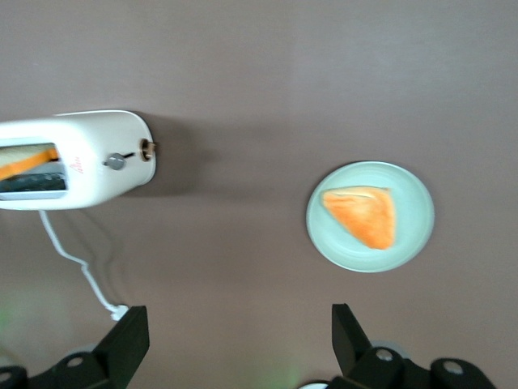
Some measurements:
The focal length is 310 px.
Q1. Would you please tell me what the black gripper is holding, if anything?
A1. Nothing; its fingers look empty

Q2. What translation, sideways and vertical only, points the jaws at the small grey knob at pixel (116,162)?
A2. 19.3 cm to the left / 6.3 cm up

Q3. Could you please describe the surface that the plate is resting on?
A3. A plain, greyish-brown flat surface

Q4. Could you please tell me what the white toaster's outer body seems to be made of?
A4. Smooth, glossy plastic

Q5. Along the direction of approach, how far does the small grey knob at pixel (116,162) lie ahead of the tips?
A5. roughly 28.1 cm

